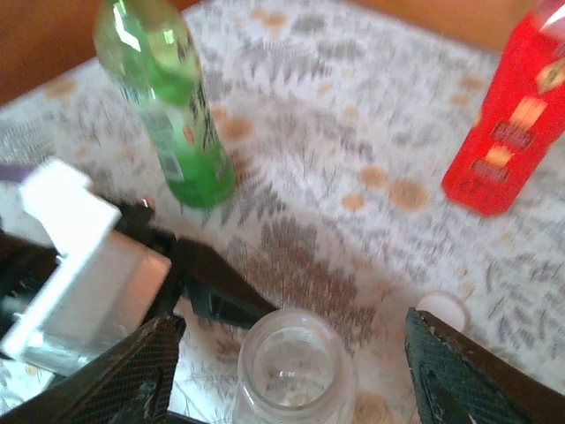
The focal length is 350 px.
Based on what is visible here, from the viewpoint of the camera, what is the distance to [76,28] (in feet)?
1.817

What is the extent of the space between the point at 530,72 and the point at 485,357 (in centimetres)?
22.5

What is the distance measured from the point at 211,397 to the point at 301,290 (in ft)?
0.359

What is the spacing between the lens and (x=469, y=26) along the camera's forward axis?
49.8 centimetres

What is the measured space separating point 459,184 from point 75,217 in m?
0.304

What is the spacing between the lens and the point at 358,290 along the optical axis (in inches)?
11.63

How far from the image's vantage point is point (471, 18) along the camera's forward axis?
49.0cm

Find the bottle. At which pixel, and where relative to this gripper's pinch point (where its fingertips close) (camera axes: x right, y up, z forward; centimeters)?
(441,309), offset (12.8, -4.5, 18.4)

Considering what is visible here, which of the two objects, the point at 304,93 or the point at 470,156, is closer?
the point at 470,156

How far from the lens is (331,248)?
32.0cm

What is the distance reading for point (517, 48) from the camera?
213 millimetres

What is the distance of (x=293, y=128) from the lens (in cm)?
41.2

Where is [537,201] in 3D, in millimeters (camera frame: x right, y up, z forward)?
(245, 13, 329)

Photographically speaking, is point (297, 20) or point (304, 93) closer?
point (304, 93)

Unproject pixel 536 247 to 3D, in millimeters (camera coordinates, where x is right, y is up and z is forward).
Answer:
(225, -29, 303)

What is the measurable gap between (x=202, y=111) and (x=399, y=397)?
0.264 metres

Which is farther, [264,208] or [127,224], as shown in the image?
[264,208]

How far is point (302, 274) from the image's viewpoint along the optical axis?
1.011 ft
